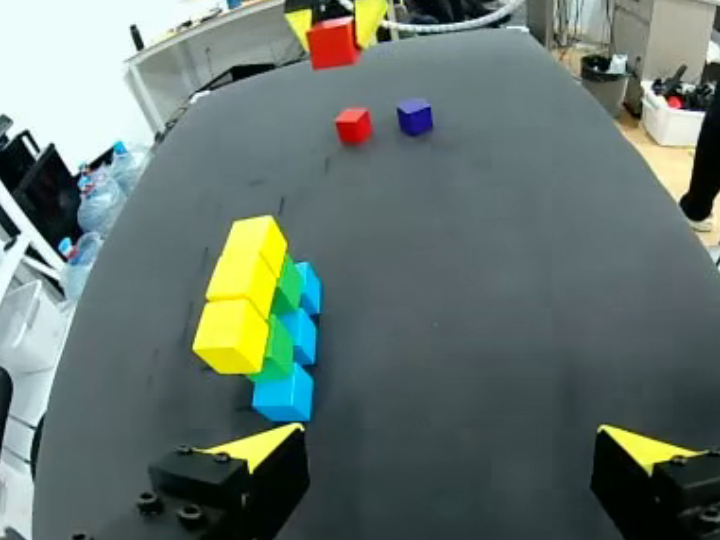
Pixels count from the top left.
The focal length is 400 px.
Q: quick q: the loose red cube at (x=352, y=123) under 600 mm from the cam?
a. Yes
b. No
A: a.
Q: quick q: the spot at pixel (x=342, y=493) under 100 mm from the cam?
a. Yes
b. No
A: b.
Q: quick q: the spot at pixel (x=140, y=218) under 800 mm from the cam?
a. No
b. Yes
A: b.
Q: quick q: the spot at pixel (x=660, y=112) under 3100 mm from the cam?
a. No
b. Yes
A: b.
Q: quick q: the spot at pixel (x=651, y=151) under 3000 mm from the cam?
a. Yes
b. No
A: a.
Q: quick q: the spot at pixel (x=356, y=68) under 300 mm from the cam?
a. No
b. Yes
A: a.
